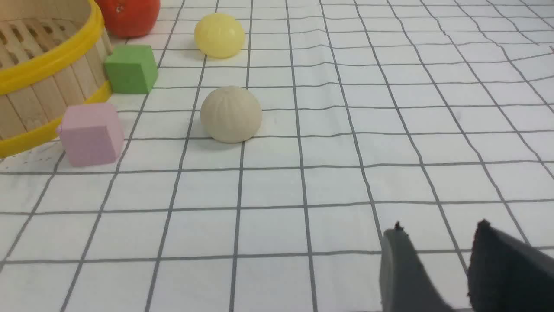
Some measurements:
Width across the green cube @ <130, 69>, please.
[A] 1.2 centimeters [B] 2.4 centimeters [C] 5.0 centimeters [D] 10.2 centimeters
[C] 5.0 centimeters
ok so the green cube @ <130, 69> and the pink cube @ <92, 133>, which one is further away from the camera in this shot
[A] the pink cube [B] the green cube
[B] the green cube
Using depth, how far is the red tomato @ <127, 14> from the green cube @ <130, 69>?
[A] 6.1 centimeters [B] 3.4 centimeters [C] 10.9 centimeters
[C] 10.9 centimeters
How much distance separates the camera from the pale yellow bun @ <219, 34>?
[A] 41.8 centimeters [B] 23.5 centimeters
[A] 41.8 centimeters
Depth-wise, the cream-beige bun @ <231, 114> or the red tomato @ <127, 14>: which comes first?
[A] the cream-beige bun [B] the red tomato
[A] the cream-beige bun
